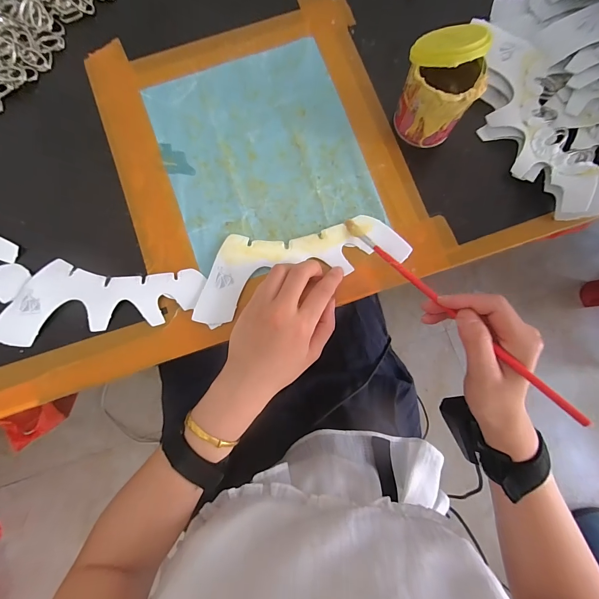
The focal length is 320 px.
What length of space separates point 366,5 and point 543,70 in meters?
0.214

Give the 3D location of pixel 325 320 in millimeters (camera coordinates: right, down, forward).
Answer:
(25, 20, 304)

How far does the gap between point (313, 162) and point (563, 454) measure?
118.4cm

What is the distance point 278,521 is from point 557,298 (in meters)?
1.101

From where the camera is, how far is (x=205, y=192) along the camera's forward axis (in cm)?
34.2

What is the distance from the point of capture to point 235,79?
36.1 cm

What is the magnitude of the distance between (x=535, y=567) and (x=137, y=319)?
43.4cm

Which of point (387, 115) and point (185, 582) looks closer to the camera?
point (185, 582)

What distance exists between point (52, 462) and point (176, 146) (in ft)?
3.518

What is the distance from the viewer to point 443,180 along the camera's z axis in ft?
1.208

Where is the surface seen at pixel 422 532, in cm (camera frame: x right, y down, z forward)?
(10.9, 20.8, 28.5)

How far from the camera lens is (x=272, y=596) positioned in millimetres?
218

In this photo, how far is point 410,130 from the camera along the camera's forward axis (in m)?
0.335

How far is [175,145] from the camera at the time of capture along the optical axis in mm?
353

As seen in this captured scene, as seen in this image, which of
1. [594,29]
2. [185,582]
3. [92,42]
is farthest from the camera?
[92,42]

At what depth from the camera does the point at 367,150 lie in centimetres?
34.9

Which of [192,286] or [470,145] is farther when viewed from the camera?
[470,145]

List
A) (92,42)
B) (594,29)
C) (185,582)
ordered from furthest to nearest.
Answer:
(92,42) → (594,29) → (185,582)

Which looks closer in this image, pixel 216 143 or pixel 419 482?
pixel 216 143

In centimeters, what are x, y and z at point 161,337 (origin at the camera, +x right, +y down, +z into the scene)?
(-13.7, 3.8, 31.8)

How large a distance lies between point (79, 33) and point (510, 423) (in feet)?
2.017

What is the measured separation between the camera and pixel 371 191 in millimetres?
340

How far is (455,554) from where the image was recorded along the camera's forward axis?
0.856ft
